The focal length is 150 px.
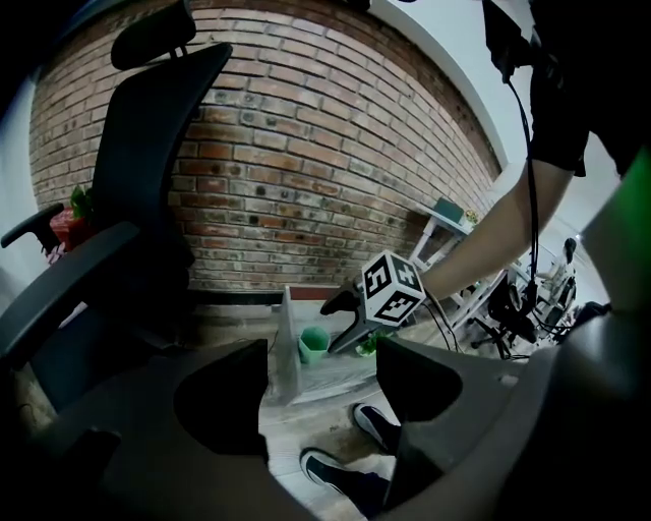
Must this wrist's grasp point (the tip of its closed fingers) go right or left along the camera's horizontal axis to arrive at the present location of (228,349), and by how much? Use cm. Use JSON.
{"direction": "left", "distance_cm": 5.2}

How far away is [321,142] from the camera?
1.553 feet

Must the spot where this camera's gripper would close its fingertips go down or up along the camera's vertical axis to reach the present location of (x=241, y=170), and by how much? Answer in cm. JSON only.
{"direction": "up", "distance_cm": 37.0}

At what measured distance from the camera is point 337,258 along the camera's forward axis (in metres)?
0.826

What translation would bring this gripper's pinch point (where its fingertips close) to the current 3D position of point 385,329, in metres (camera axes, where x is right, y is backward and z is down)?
(0.091, -0.122, 0.057)

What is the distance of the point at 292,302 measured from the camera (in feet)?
1.615

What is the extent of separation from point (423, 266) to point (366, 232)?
0.340 meters

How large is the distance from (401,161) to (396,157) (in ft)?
0.120

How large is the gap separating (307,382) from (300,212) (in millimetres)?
577

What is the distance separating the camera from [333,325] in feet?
1.537

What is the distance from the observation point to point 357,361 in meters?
0.377

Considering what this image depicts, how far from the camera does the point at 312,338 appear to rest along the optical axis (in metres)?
0.350

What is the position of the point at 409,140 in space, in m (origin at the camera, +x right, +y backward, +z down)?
(0.385, -0.541, -0.552)

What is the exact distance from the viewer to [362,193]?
25.28 inches

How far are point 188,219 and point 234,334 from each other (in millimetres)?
552

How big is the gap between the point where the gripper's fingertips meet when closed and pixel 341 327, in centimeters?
39.4

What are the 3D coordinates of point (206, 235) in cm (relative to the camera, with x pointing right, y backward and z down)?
(-47.9, -53.4, -10.8)

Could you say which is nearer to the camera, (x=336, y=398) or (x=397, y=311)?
(x=397, y=311)

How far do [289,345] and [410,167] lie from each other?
87.9cm

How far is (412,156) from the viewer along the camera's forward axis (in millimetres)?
591

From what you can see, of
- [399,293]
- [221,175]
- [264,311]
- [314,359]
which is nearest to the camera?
[399,293]

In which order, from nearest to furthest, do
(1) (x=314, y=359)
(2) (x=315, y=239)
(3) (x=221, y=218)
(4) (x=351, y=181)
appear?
(1) (x=314, y=359) → (3) (x=221, y=218) → (4) (x=351, y=181) → (2) (x=315, y=239)

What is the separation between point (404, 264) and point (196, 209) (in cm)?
67.6

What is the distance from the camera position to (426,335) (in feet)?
3.317

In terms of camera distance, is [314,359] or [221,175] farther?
[221,175]

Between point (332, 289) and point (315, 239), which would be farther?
point (315, 239)

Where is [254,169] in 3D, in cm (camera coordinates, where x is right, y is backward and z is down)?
(-24.3, -46.2, -32.3)
